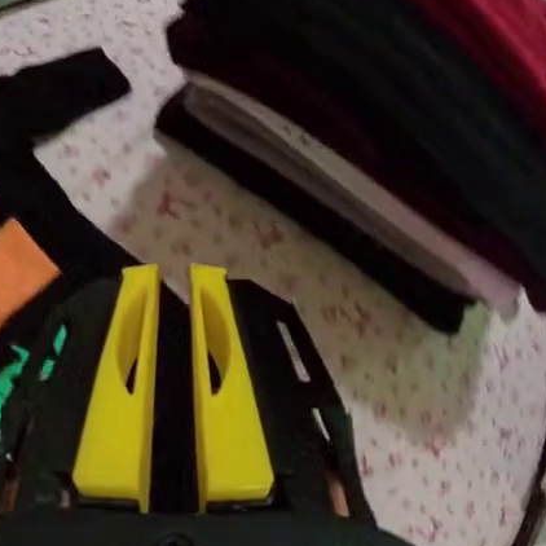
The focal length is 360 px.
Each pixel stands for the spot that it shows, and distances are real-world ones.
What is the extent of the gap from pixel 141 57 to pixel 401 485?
488 millimetres

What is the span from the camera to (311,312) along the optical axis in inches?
11.58

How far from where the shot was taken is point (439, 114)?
17.5 cm

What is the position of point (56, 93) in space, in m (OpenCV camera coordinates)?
(-0.191, -0.171, 0.270)

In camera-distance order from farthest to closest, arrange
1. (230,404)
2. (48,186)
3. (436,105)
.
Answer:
(48,186)
(436,105)
(230,404)

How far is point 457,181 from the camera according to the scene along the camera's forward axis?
0.200m

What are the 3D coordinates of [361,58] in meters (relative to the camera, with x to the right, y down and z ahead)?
(0.051, -0.106, 0.169)

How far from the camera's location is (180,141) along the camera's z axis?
310 millimetres

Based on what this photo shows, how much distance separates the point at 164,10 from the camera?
0.399 meters

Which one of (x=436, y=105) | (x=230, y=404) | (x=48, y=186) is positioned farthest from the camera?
(x=48, y=186)

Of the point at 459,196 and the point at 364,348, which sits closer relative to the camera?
the point at 459,196

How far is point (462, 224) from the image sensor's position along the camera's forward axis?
224 mm

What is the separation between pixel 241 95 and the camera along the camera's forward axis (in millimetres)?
228

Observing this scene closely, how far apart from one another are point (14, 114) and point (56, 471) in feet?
1.052

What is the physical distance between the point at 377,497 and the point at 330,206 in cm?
23.0

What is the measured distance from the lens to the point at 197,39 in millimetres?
193

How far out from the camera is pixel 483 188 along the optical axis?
0.194m

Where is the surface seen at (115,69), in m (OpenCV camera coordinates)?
(-0.148, -0.211, 0.312)

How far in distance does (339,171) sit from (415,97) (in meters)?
0.087

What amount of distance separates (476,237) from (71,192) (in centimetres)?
29.7

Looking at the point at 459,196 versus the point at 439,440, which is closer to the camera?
the point at 459,196

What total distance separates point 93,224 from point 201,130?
120 mm

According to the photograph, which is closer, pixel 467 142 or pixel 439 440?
pixel 467 142
